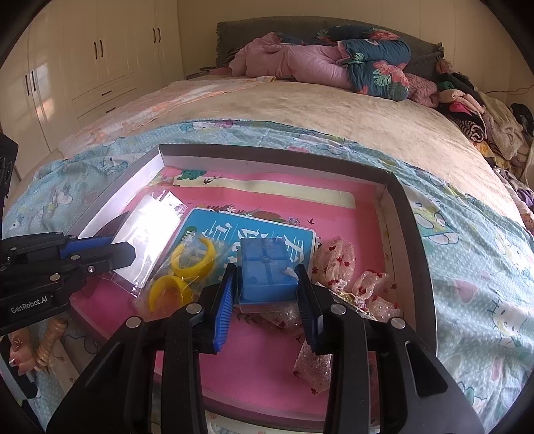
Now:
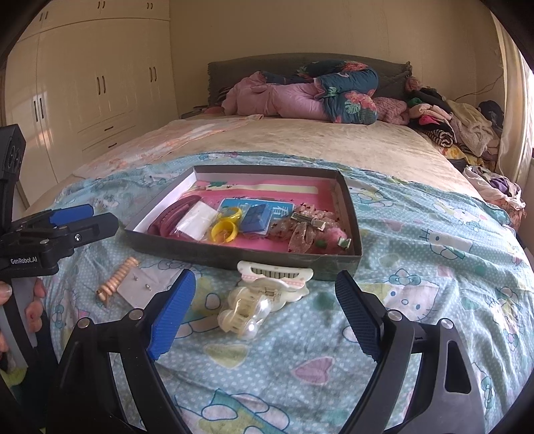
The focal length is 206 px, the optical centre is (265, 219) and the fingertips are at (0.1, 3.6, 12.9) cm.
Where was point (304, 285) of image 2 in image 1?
out of view
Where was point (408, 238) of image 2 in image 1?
[478, 319]
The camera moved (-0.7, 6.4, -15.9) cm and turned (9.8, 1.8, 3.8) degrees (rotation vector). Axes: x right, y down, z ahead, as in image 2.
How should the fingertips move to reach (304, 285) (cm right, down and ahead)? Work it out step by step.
Same point in image 1: out of view, so can't triangulate
Estimated depth ~ 19.9 cm
Right of the camera ~ 4.0 cm
Down from the camera ~ 6.7 cm
From the fingertips = (right, down, depth) - fingertips = (4.0, 6.7, 19.9) - (0.1, 3.6, 12.9) = (3.9, 3.1, 7.0) cm
Would the fingertips close on that exact spot? no
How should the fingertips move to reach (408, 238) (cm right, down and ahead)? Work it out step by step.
Same point in image 1: (478, 319)
Lens distortion: too large to triangulate
Estimated depth ~ 22.0 cm
Right of the camera ~ 18.8 cm
Down from the camera ~ 2.5 cm
From the fingertips = (right, down, depth) - fingertips = (18.8, 2.5, 22.0) - (0.1, 3.6, 12.9) = (18.7, -1.1, 9.1) cm
Would the fingertips close on that exact spot? no
